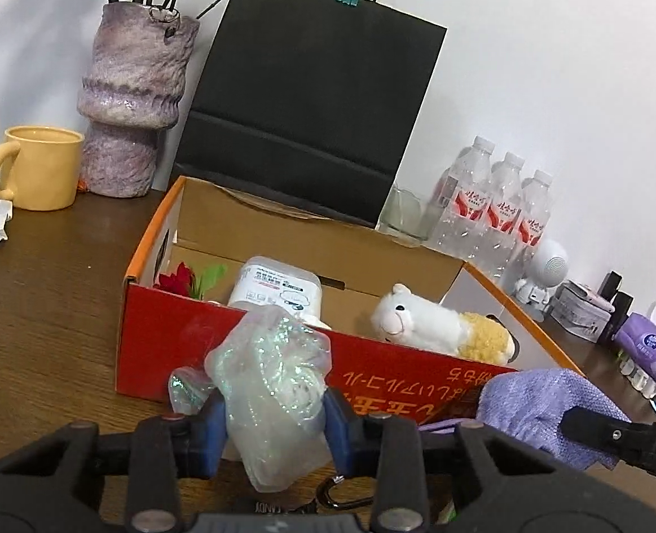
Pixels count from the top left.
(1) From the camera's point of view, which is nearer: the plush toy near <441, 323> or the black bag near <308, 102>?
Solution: The plush toy.
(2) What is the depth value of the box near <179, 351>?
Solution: 19.6cm.
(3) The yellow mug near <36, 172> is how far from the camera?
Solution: 34.7cm.
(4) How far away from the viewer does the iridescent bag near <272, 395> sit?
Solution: 12.8cm.
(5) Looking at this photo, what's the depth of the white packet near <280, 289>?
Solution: 29.5cm.
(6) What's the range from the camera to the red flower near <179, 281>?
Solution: 22.9cm.
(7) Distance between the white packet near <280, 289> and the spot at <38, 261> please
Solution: 20.4cm.
